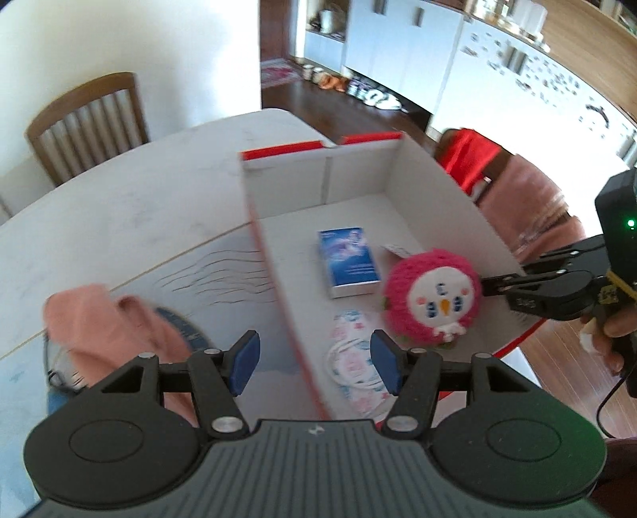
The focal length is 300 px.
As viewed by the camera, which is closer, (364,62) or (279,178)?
(279,178)

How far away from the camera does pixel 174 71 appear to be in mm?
908

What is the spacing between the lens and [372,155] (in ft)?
1.180

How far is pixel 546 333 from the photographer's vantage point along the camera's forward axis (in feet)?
3.914

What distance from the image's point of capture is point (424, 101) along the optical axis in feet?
5.948

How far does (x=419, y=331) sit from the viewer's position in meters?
0.266

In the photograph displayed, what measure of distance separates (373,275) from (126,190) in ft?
1.326

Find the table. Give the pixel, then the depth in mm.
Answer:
(131, 207), 385 mm

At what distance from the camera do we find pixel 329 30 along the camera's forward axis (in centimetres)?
216.6

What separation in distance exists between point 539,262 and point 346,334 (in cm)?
21.1

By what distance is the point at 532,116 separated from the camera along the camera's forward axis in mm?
1204

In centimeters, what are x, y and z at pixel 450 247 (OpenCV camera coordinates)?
(15.7, -2.1, 33.0)

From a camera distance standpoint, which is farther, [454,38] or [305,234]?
[454,38]

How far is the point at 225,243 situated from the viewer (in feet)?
1.184

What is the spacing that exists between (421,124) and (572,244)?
215.2 cm

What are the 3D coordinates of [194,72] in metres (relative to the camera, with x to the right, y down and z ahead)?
(-0.508, -0.787, 0.965)

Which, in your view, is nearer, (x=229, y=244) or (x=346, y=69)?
(x=229, y=244)

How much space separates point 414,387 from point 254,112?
0.603 metres
